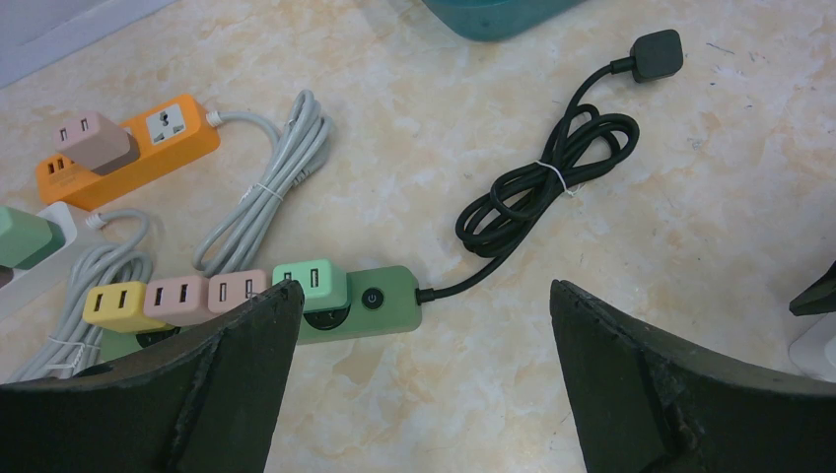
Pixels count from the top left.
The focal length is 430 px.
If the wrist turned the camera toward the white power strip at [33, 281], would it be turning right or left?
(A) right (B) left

B

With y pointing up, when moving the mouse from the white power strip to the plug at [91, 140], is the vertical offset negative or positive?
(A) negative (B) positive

B

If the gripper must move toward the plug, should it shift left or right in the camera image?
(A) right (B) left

B

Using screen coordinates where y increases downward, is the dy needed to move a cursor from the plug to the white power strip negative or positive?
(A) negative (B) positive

B

